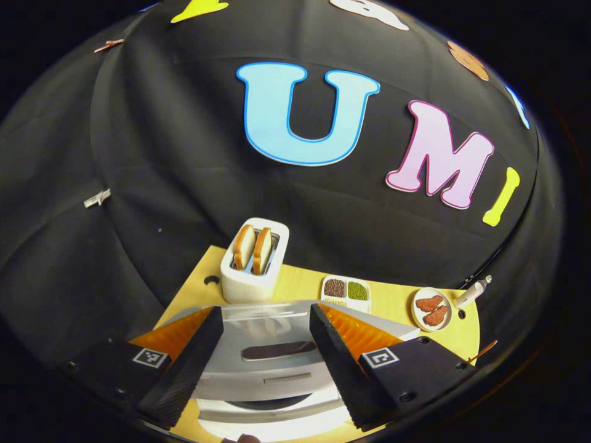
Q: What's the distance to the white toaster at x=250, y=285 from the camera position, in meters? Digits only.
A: 0.392
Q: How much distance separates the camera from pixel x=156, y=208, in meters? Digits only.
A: 0.550
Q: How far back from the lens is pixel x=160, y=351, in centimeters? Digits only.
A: 6.3
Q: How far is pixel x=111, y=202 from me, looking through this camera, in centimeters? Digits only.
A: 45.1
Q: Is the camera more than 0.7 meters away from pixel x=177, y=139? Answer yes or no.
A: No
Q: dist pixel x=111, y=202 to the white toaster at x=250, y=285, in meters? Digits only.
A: 0.585
